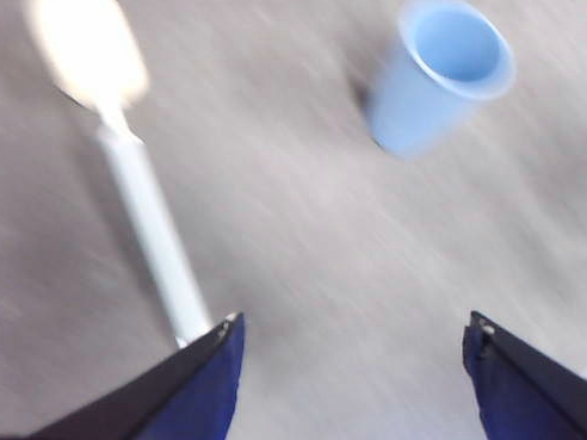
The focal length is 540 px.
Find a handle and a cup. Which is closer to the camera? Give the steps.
Handle: at (123, 147), depth ≈ 36.2 cm
Cup: at (449, 61), depth ≈ 43.6 cm
Comparison: 36.2 < 43.6
Closer: handle
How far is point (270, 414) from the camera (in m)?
0.09
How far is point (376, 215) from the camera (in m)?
0.43
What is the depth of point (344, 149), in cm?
44.8
